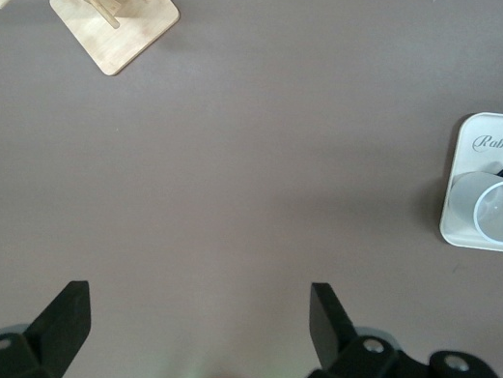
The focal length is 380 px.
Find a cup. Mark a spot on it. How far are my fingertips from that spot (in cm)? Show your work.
Where the fingertips would meet: at (199, 303), depth ~ 16.4 cm
Cup: at (491, 203), depth ~ 60.4 cm
Forward = object depth - fingertip depth = 60.4 - 16.4 = 44.0 cm
Right of the fingertips ~ 44.8 cm
Down from the fingertips ~ 0.6 cm
Total distance = sqrt(forward**2 + right**2 + down**2) = sqrt(44.0**2 + 44.8**2 + 0.6**2) = 62.8 cm
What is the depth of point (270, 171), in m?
0.639
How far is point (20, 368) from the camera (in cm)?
9.5
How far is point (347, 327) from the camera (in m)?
0.116
